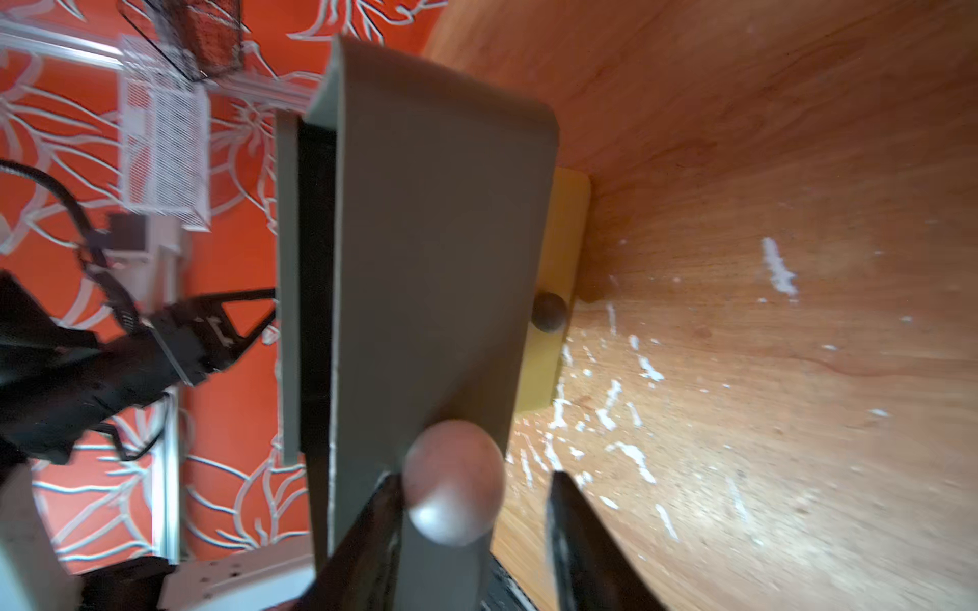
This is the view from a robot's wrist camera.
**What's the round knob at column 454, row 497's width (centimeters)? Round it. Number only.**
3

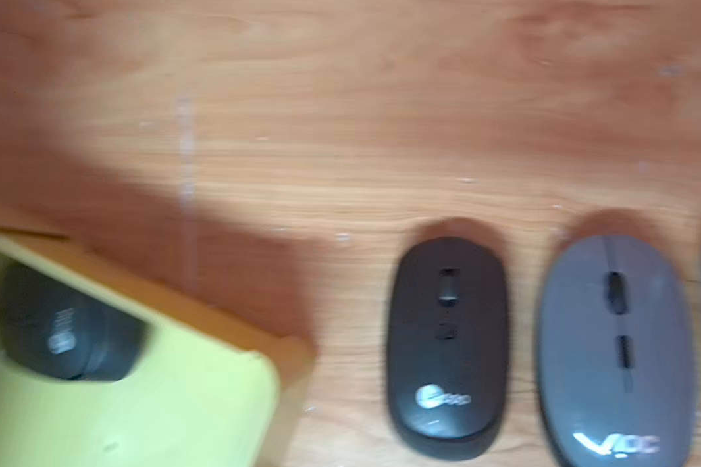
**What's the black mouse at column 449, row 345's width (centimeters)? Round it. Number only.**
6

